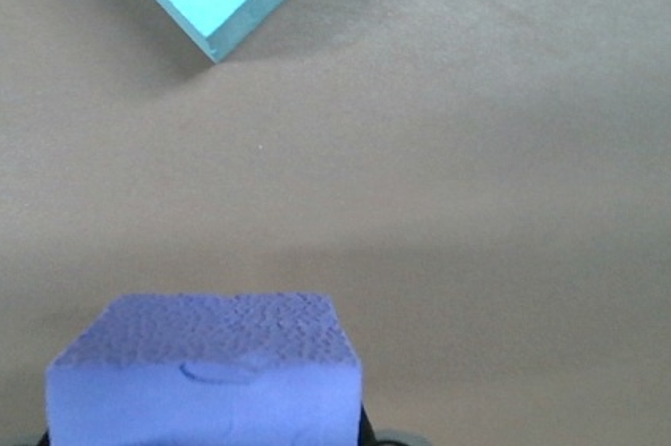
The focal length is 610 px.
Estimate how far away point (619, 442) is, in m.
0.246
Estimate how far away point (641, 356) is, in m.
0.244
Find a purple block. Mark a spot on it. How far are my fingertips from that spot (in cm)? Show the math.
Where the fingertips would meet: pixel (218, 393), depth: about 16.4 cm
Purple block: pixel (197, 404), depth: about 10.8 cm
Ahead = object depth - fingertip depth = 10.8 - 16.4 = -5.6 cm
Right of the fingertips: about 0.0 cm
Down from the fingertips: about -1.8 cm
Distance = sqrt(ahead^2 + right^2 + down^2) = sqrt((-5.6)^2 + 0.0^2 + (-1.8)^2) = 5.9 cm
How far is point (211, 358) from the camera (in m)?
0.110
